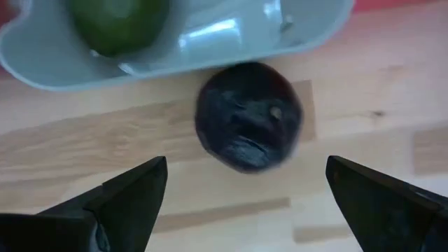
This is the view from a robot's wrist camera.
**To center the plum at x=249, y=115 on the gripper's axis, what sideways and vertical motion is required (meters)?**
It's 0.002 meters to the right and 0.022 meters up in the gripper's frame.

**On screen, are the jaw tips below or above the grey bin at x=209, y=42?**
In the image, the jaw tips are below the grey bin at x=209, y=42.

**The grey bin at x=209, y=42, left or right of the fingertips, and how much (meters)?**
Approximately 0.022 meters to the left.

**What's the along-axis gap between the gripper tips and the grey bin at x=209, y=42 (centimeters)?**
Roughly 7.5 centimeters ahead of the tips.

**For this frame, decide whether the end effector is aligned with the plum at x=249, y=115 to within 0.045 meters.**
Yes.

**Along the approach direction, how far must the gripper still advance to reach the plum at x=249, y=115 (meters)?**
0.016 meters in the pointing direction.

